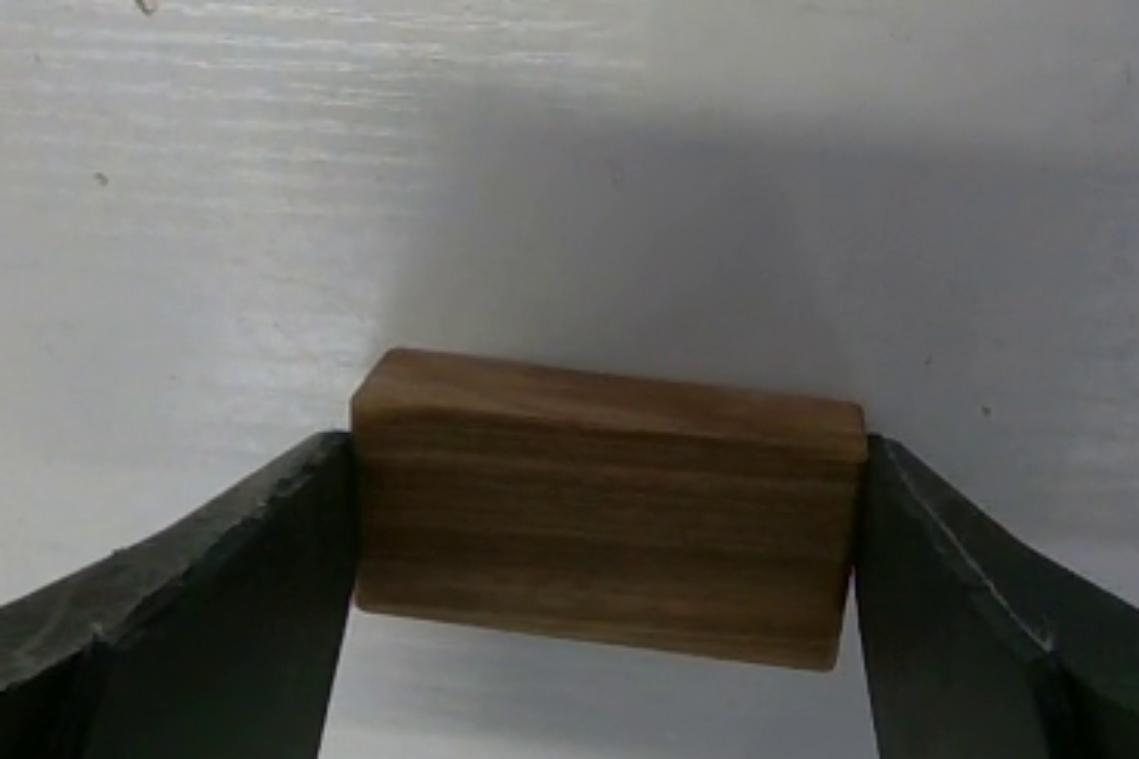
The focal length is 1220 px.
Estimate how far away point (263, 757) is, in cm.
11.1
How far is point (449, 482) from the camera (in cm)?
14.4
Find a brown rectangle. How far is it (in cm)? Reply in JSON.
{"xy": [538, 498], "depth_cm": 14.4}
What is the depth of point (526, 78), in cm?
13.9
